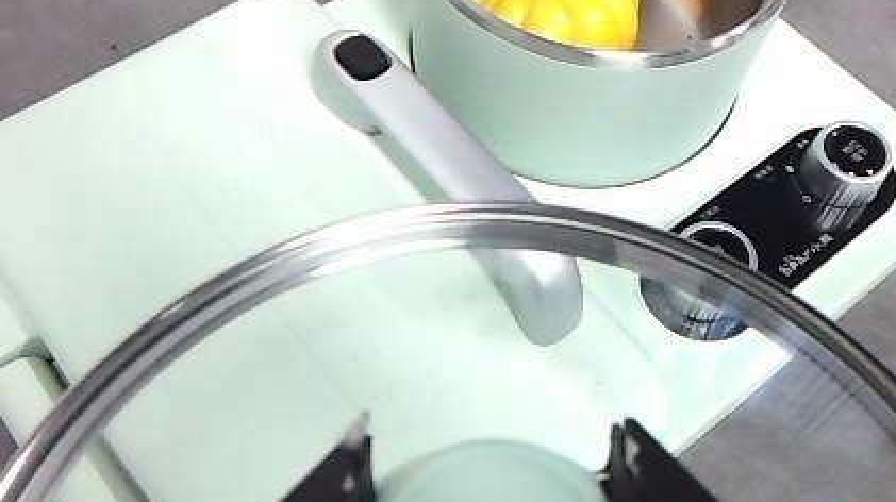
(1) The knob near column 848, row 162 is where the lid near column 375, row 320 has to end up. Which way does it move, left or right?
Solution: Right.
(2) Does the width of the knob fall short of 1.8 centimetres?
Solution: No.
(3) Starting at the lid in the picture, would you move down or up to reach the knob?
Solution: Up.
